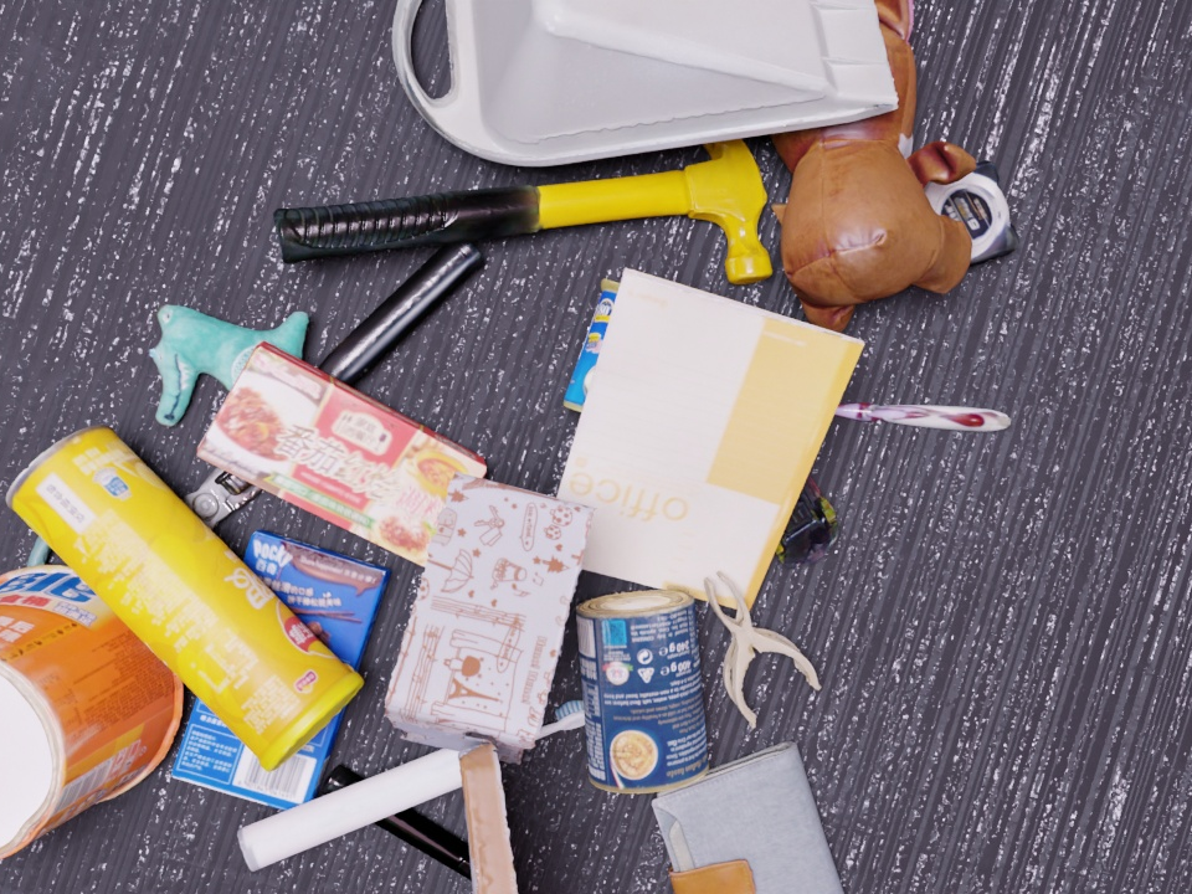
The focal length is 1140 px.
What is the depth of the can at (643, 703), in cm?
70.5
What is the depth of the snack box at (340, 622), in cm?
70.3
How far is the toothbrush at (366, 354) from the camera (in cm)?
70.3
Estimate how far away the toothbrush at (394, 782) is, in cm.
70.1
